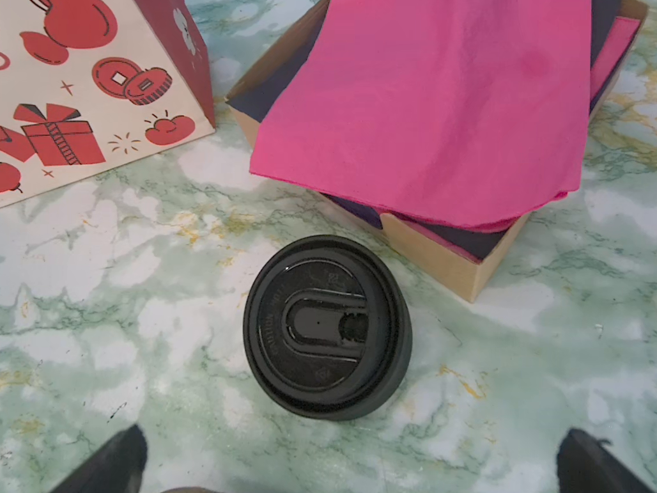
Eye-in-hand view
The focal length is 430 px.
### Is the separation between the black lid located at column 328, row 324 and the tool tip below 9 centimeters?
no

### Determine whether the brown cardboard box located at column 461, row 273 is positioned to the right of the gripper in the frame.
yes

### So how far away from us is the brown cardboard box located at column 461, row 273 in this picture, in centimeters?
roughly 23.5 centimeters

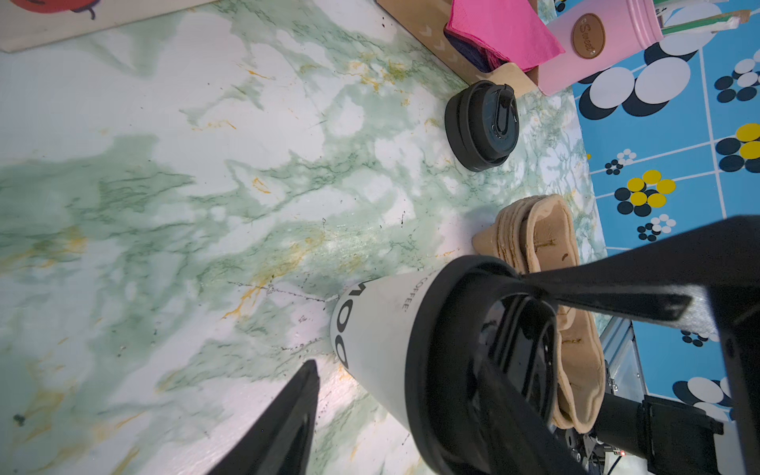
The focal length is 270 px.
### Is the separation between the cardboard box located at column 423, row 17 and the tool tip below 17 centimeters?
no

